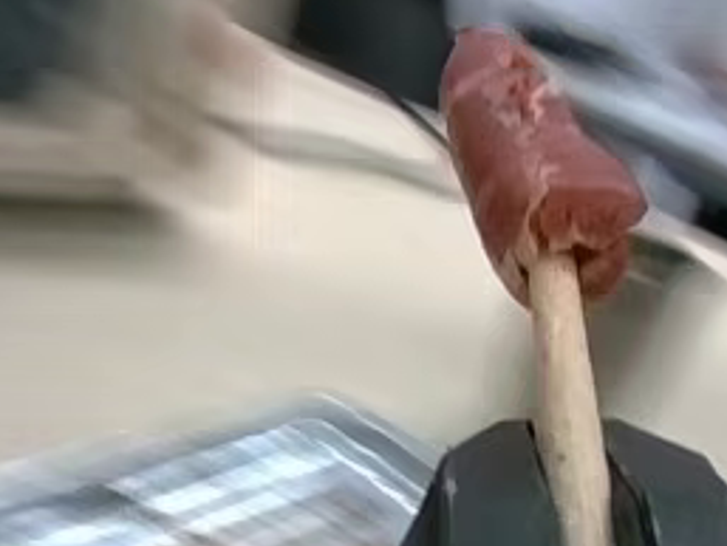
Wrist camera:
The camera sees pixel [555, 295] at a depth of 114 mm.
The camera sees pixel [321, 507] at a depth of 310 mm.
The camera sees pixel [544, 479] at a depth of 83 mm.
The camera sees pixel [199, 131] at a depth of 451 mm.
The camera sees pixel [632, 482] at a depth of 79 mm.
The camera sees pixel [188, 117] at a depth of 444 mm.
